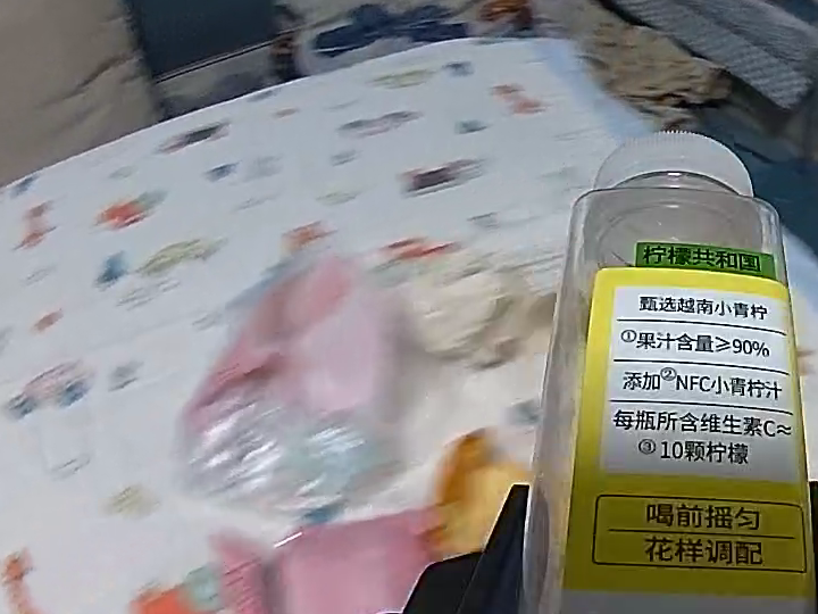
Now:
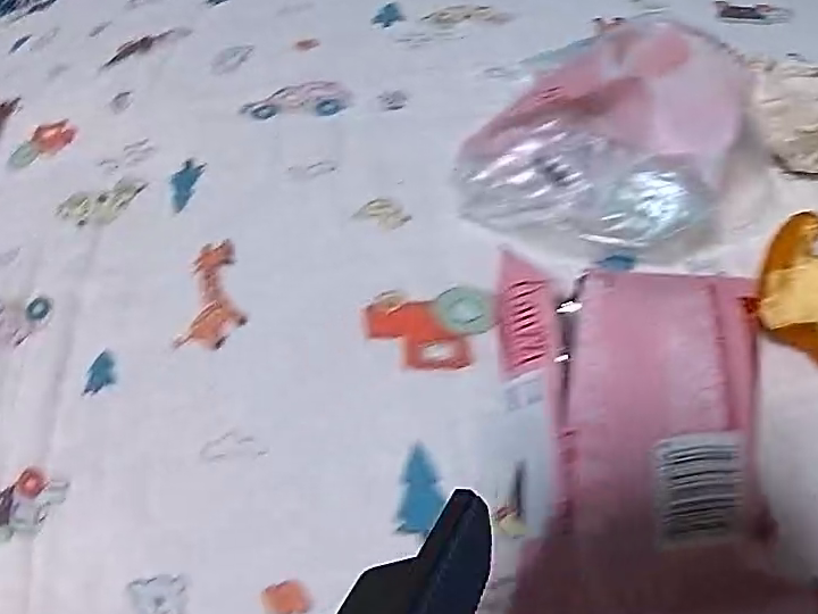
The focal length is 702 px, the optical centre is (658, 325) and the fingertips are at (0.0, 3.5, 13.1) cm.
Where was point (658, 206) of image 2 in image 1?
[341, 457]
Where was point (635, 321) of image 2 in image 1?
[330, 582]
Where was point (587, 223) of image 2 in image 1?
[286, 487]
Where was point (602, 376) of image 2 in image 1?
out of view
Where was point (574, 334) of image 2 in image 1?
[284, 606]
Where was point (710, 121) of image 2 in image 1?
[364, 368]
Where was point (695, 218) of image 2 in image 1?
[377, 457]
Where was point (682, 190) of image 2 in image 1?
[358, 436]
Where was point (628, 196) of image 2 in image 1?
[315, 455]
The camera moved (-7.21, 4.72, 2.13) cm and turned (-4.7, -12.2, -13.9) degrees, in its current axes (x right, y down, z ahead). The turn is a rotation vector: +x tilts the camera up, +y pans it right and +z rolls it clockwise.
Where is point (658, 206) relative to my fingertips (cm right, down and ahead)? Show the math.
In image 1: (341, 457)
Lens distortion: too large to triangulate
Depth by eye ≈ 24.0 cm
Right of the camera = (x - centre x) * depth / focal length = (658 - 658) * 24.0 / 702 = 0.0 cm
Down from the camera = (y - centre y) * depth / focal length = (206 - 325) * 24.0 / 702 = -4.1 cm
Offset = (right, down, depth) - fingertips = (0.0, -4.1, 24.0) - (0.0, 3.5, 13.1) = (0.0, -7.6, 10.9) cm
Between the fingers? no
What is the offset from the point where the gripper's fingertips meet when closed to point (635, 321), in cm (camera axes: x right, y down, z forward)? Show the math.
In image 1: (330, 582)
Lens distortion: too large to triangulate
Depth by eye ≈ 20.7 cm
Right of the camera = (x - centre x) * depth / focal length = (635 - 658) * 20.7 / 702 = -0.7 cm
Down from the camera = (y - centre y) * depth / focal length = (321 - 325) * 20.7 / 702 = -0.1 cm
Offset = (right, down, depth) - fingertips = (-0.7, -0.1, 20.7) - (0.0, 3.5, 13.1) = (-0.7, -3.6, 7.6) cm
Between the fingers? no
